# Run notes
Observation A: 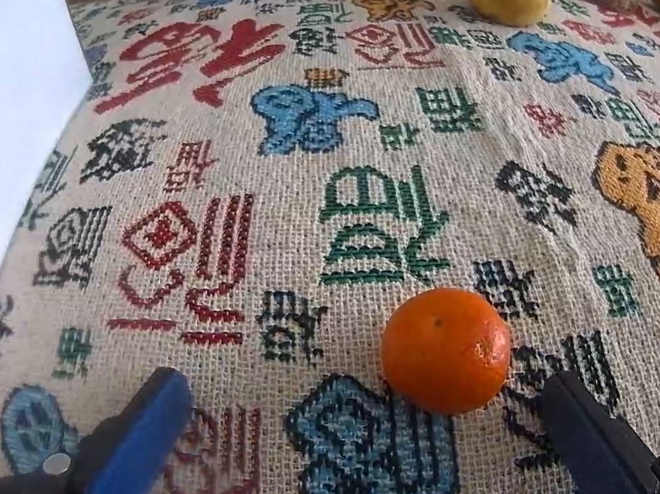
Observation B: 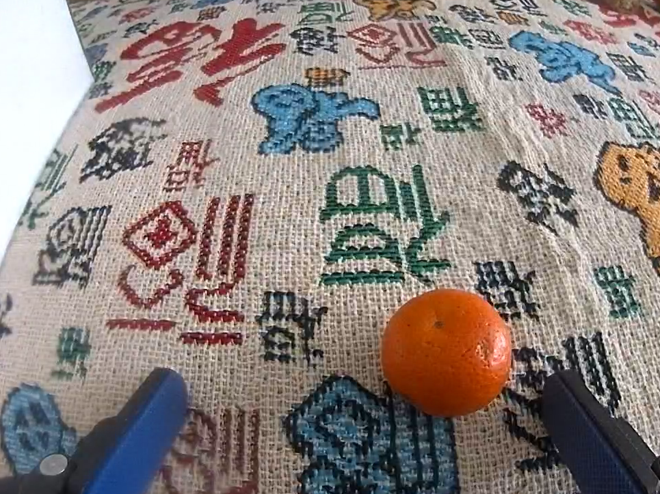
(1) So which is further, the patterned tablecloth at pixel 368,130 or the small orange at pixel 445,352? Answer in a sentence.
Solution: Measured from the camera, the farther of the patterned tablecloth at pixel 368,130 and the small orange at pixel 445,352 is the patterned tablecloth.
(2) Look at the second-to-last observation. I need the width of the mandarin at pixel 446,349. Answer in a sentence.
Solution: The estimated width of the mandarin at pixel 446,349 is 1.3 inches.
